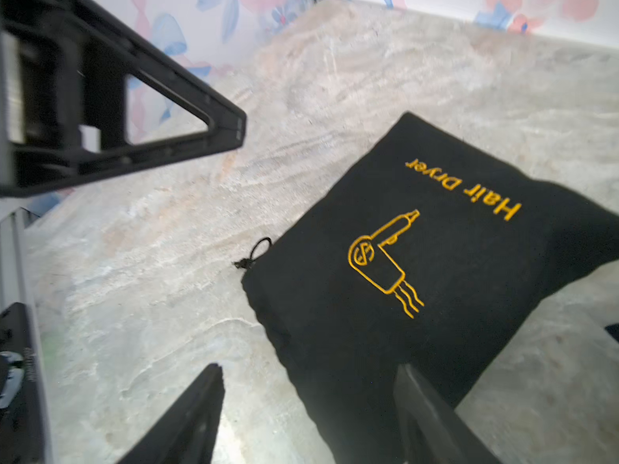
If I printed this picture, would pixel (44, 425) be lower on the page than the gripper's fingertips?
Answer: Yes
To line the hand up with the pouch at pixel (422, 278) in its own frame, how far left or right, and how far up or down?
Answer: Right: 0.095 m / down: 0.053 m
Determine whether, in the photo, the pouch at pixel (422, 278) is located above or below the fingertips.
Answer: Above
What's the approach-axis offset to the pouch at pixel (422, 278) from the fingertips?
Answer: 0.128 m
